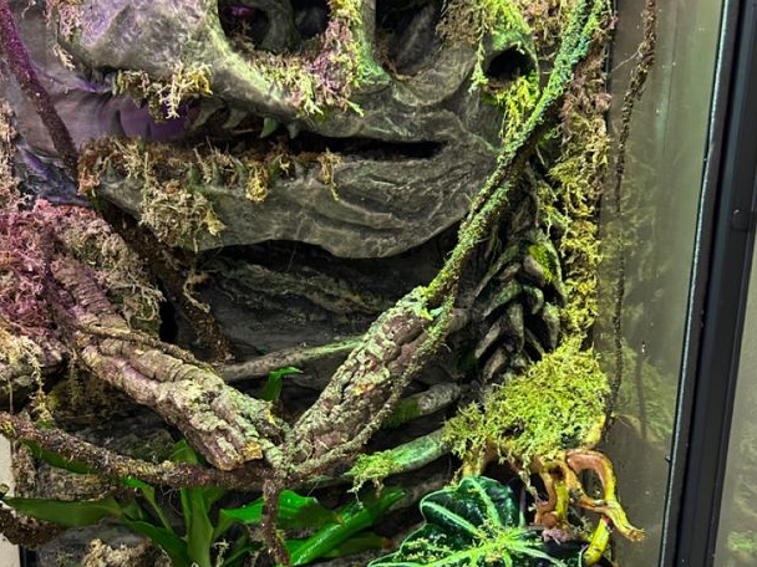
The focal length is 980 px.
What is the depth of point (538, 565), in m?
0.65
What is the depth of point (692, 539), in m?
0.60
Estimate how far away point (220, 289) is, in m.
0.76
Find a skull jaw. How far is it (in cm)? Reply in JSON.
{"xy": [345, 202], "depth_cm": 69.6}
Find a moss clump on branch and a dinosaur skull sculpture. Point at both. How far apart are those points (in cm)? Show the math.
Moss clump on branch: pixel (534, 412), depth ~ 71.4 cm
Dinosaur skull sculpture: pixel (305, 50), depth ~ 65.3 cm
Offset across the image ~ 29.5 cm
Depth offset = 71.4 - 65.3 = 6.1 cm
Straight-line distance = sqrt(offset across the image**2 + depth offset**2) = sqrt(29.5**2 + 6.1**2) = 30.1 cm
